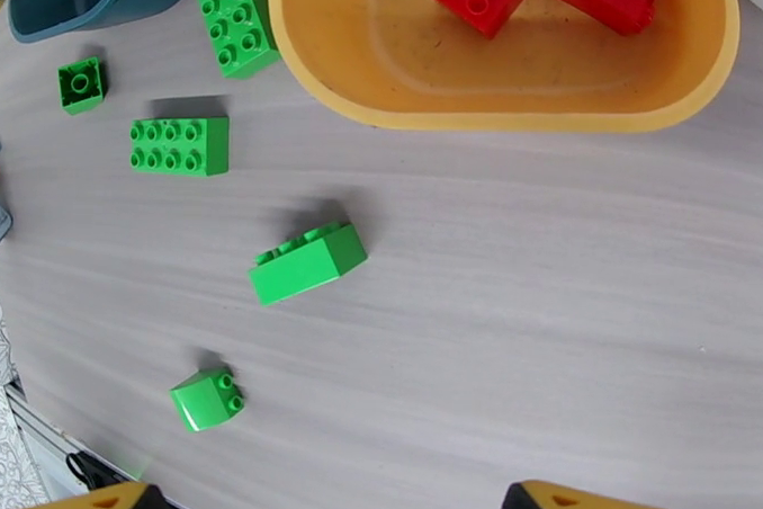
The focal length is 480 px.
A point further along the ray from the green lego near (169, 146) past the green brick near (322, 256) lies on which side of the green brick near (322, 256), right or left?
right
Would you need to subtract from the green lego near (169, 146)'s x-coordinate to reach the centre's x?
no
